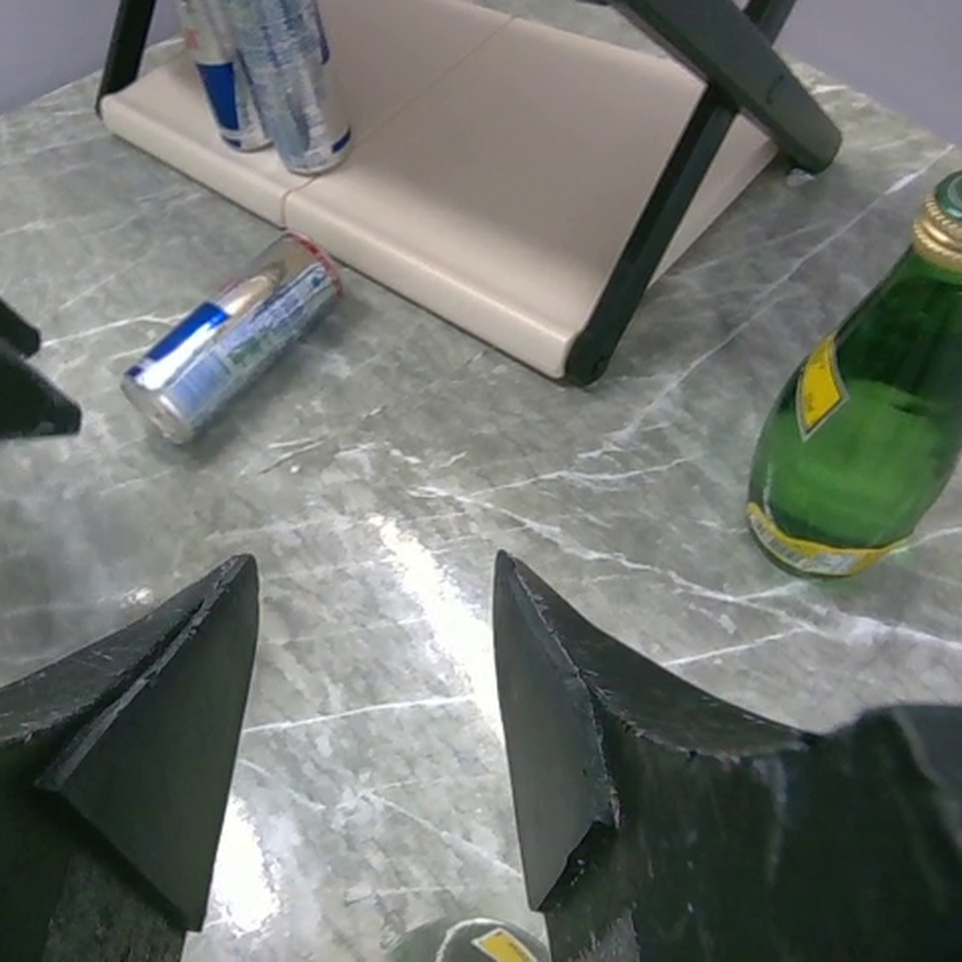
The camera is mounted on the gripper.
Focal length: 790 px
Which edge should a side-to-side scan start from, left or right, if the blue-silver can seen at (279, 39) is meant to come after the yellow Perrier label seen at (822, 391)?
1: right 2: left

1

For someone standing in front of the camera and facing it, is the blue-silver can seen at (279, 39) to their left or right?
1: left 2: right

2

